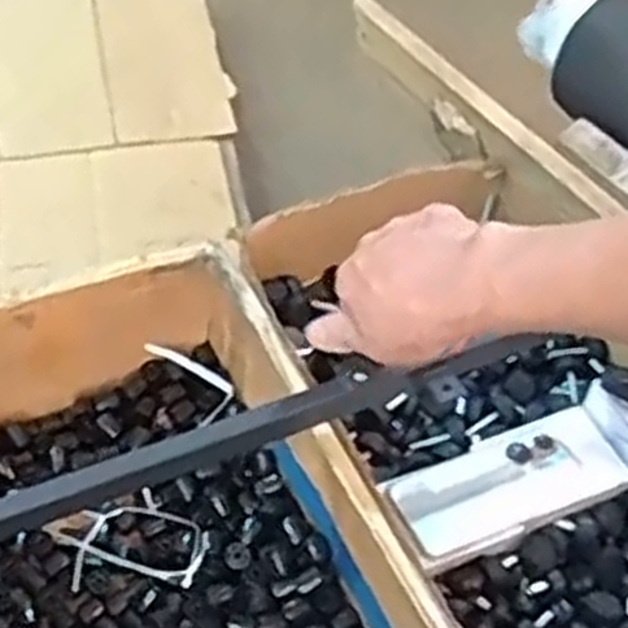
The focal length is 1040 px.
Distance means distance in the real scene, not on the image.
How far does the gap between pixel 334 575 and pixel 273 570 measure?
1.95 inches

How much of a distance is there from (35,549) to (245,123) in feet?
5.44

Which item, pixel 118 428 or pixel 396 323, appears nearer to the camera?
pixel 396 323

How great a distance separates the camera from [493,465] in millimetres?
870

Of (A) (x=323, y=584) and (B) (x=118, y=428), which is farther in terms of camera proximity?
(B) (x=118, y=428)

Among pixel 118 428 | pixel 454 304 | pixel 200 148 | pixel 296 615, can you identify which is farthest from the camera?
pixel 200 148

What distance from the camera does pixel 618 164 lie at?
1.06m

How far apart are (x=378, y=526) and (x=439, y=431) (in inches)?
9.06

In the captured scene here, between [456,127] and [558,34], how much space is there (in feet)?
0.66

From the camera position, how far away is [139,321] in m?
0.90

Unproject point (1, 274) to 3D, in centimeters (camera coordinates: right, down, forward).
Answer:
(-56.8, -7.3, 187.0)

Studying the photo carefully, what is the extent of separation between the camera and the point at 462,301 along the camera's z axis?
574 mm

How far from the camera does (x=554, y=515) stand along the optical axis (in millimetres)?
857

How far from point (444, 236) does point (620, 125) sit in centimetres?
58.4

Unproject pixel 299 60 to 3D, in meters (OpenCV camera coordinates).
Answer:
(-0.037, -0.555, 2.366)

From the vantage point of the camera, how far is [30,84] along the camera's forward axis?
7.273 ft

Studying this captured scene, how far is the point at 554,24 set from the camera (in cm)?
117.9

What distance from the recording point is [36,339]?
84.7 cm

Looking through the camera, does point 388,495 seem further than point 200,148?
No

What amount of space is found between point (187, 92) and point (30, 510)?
5.480 feet

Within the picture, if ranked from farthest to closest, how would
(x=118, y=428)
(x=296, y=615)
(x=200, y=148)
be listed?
(x=200, y=148)
(x=118, y=428)
(x=296, y=615)

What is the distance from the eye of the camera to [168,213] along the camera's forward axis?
1989 mm

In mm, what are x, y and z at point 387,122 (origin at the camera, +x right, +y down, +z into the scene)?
(153, -406, 2301)
